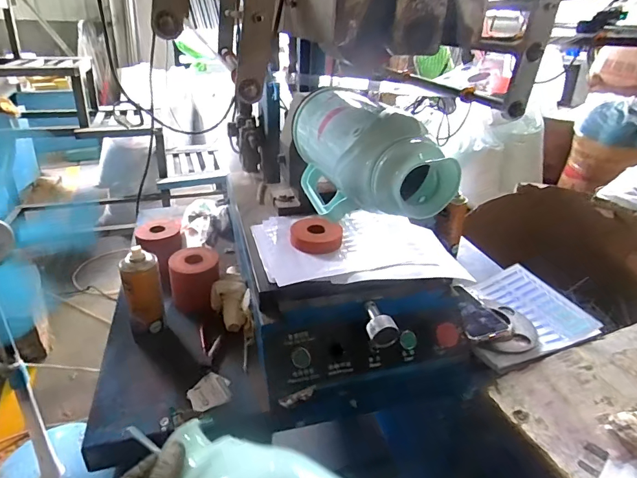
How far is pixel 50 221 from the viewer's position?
2.265 meters

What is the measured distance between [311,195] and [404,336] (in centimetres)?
28.2

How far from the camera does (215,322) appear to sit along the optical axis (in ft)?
2.670

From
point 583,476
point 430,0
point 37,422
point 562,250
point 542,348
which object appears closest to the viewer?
point 430,0

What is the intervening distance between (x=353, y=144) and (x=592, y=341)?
63.0 cm

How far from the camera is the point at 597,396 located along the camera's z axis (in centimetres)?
70.7

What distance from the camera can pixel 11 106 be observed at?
1.873m

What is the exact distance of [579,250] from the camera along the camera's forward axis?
4.744 ft

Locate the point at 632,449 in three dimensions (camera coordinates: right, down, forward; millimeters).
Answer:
(415, 275, 601)

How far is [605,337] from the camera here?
829mm

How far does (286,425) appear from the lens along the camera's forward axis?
2.244 ft

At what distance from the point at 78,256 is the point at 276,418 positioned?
1.904 meters

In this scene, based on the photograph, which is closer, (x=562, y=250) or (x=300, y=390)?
(x=300, y=390)

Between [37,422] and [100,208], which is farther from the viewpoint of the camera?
[100,208]

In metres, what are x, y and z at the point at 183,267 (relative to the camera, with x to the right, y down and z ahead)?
(-0.272, 0.054, 0.816)

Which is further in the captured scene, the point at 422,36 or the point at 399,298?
the point at 399,298

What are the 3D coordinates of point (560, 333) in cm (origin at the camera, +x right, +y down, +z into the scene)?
(46.4, 17.7, 84.1)

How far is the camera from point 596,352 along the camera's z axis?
2.582ft

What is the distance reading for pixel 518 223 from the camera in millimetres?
1494

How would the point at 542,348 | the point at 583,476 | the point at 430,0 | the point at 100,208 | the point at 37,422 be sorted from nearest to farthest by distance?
the point at 430,0
the point at 583,476
the point at 542,348
the point at 37,422
the point at 100,208

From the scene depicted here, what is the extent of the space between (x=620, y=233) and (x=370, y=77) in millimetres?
979

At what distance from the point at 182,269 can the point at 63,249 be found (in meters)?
1.665

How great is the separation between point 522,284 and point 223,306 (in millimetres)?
628
